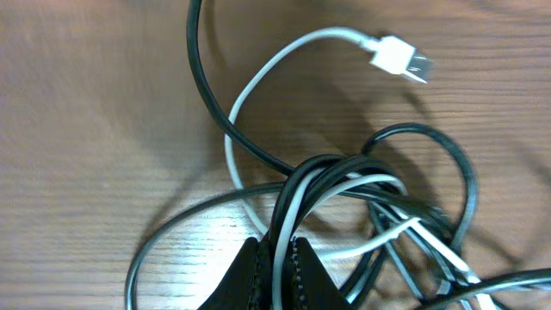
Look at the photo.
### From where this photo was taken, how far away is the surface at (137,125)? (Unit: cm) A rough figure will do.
Its depth is about 14cm.

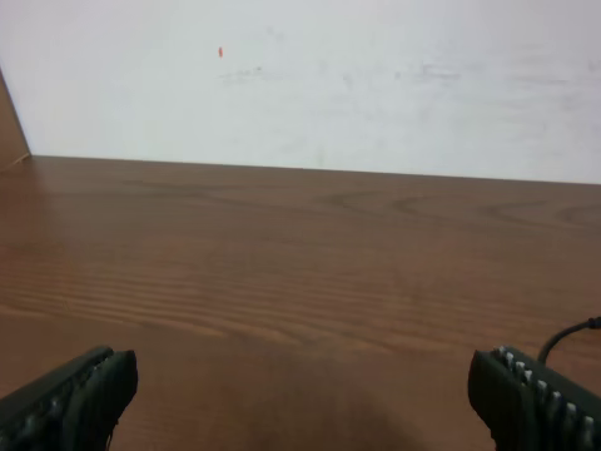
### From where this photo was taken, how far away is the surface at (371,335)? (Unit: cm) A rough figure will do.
Its depth is about 33cm.

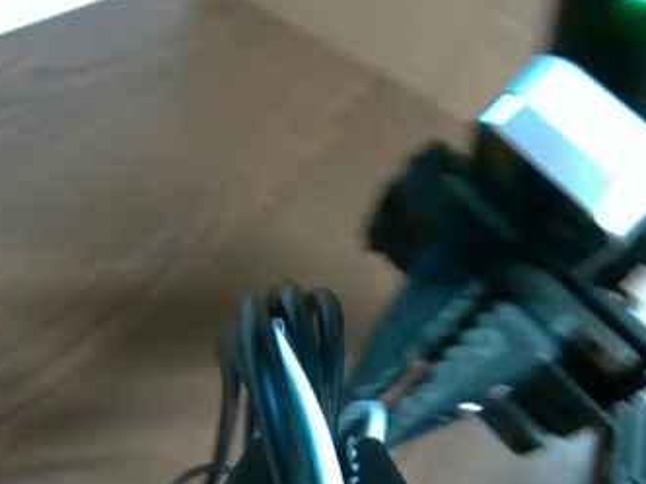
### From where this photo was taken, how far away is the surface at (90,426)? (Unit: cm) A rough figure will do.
Its depth is about 42cm.

